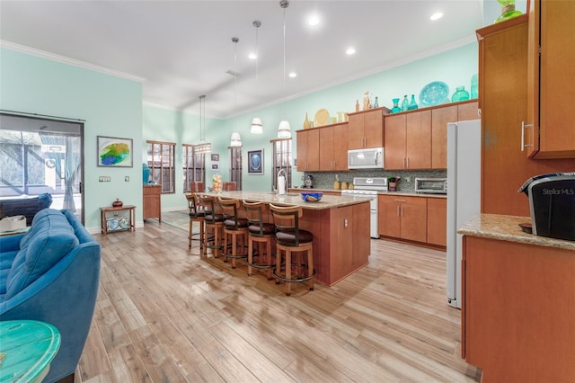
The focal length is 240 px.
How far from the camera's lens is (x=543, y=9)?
1252 mm

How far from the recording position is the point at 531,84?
1.42 meters

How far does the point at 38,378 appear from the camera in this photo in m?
0.70

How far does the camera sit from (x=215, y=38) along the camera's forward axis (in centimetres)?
393

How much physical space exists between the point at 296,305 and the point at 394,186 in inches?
133

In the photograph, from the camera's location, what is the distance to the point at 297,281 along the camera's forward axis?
2.47 m

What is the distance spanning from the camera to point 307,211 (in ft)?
9.32

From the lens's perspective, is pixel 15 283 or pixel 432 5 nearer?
pixel 15 283

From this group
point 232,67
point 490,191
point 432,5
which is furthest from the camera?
point 232,67

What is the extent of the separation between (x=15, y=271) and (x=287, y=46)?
174 inches

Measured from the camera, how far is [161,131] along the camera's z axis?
25.6 feet

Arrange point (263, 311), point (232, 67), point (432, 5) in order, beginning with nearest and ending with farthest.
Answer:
point (263, 311) → point (432, 5) → point (232, 67)

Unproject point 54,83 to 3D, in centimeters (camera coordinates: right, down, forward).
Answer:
(-450, -209, 457)

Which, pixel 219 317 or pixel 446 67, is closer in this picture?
pixel 219 317

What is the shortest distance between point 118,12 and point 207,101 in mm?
3884

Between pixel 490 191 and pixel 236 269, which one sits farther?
pixel 236 269

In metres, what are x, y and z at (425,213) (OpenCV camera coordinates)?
(2.34, 0.37, 4.02)

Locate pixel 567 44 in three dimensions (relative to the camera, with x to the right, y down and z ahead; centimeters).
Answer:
(142, -75, 120)

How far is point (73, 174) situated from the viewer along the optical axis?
15.9 ft

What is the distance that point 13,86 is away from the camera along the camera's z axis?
4.19m

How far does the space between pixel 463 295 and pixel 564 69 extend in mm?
1309

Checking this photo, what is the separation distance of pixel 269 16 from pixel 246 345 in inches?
158

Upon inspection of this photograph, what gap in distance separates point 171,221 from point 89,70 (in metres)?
3.82
